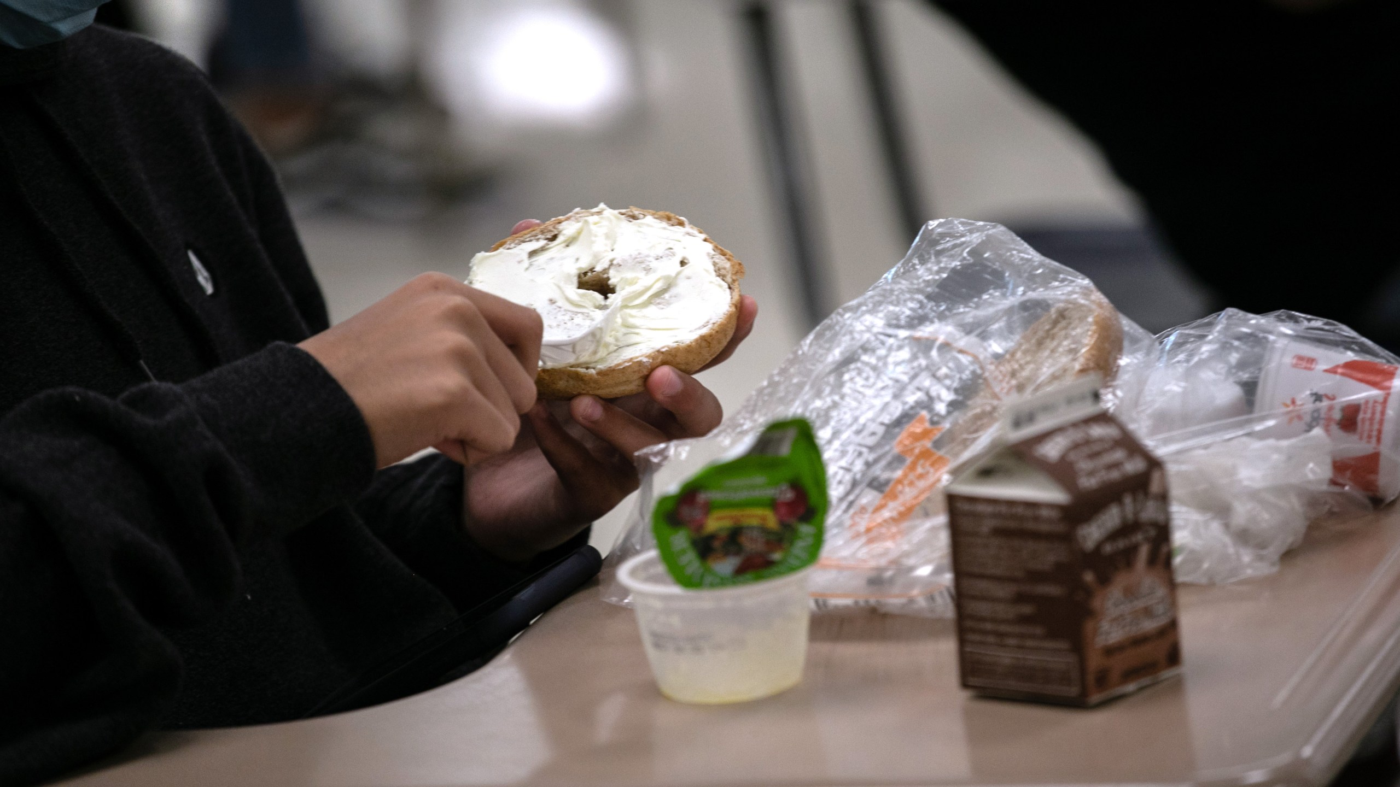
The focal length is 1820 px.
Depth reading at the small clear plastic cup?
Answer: Close to 58.7 cm.
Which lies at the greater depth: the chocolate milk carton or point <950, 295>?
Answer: Point <950, 295> is the more distant one.
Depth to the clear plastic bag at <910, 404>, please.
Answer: That's 69.0 cm.
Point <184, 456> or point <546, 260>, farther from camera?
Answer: Point <546, 260> lies farther out.
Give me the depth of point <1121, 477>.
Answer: 54.9 cm, roughly.
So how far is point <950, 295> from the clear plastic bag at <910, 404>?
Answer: That's roughly 6.8 cm.
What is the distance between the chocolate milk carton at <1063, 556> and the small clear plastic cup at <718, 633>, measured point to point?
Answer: Looks like 11.5 cm.
